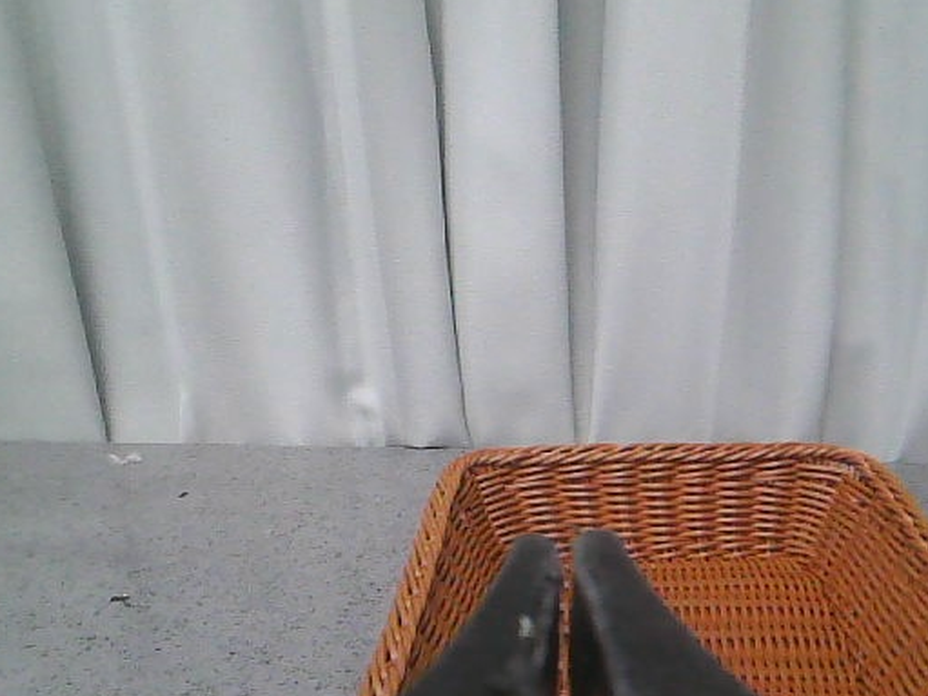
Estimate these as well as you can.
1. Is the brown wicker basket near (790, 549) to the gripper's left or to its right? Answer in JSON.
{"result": "right"}
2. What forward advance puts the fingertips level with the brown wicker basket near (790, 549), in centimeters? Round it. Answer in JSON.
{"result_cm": 34}
